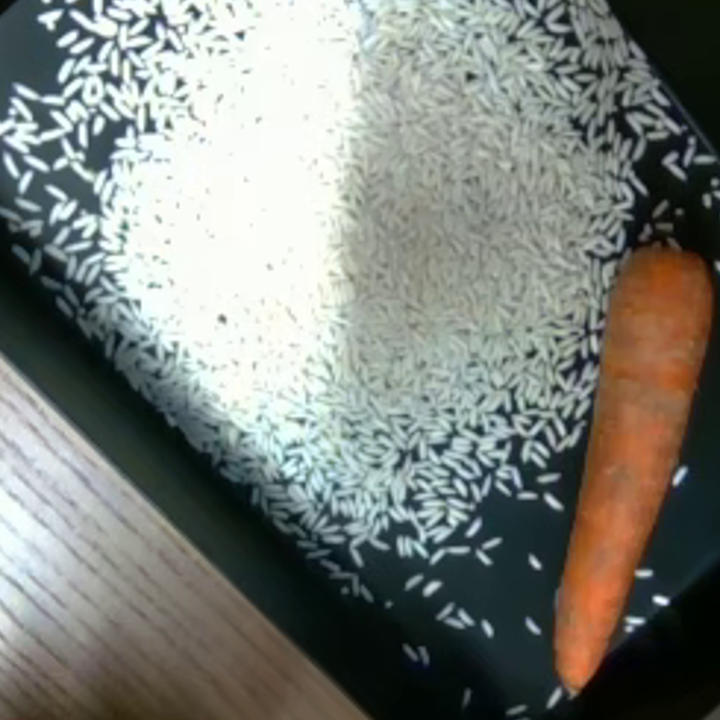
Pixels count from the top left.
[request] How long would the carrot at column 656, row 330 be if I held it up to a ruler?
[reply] 11.9cm
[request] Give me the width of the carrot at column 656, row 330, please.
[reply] 2.3cm
